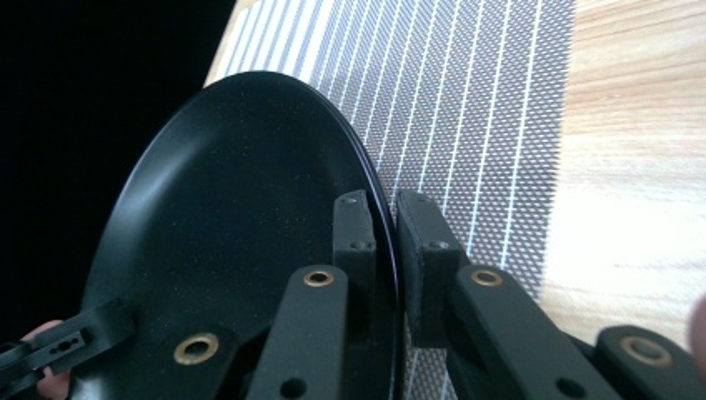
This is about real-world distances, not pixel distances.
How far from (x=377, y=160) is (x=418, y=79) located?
0.044 meters

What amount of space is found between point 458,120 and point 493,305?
0.105m

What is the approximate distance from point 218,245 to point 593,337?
0.498ft

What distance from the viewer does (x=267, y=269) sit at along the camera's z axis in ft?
0.490

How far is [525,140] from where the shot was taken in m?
0.130

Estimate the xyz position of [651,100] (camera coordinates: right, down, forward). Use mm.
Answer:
(91, -30, 109)

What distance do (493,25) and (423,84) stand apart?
38 mm

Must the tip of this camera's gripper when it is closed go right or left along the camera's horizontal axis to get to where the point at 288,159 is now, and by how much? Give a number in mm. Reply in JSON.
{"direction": "left", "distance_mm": 35}

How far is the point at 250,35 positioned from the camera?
0.323m

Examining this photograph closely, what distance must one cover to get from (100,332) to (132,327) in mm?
14

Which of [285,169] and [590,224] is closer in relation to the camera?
[590,224]

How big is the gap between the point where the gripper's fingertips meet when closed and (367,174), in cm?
2.0

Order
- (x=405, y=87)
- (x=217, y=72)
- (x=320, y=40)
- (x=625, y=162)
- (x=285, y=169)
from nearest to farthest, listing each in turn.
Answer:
(x=625, y=162)
(x=285, y=169)
(x=405, y=87)
(x=320, y=40)
(x=217, y=72)

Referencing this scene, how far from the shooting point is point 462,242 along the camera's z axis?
0.437 feet

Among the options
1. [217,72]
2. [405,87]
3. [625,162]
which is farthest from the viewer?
[217,72]

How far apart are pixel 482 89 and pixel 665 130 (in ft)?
0.209

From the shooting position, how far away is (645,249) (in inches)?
3.88

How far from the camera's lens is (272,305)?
0.140 metres

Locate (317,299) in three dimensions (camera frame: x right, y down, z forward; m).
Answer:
(-0.006, 0.017, 0.061)

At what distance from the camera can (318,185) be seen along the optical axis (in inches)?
5.10

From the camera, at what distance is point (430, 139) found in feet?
0.518

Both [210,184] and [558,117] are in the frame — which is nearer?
[558,117]

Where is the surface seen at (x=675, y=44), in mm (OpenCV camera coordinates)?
(99, -48, 110)

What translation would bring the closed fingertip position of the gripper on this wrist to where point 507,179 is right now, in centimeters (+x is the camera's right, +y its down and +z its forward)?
(4.7, -1.4, 1.8)

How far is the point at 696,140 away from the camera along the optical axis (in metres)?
0.099

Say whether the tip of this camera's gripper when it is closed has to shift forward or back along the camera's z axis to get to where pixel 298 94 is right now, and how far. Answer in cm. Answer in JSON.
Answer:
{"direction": "forward", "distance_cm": 2.6}

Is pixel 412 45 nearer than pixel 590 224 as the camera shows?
No
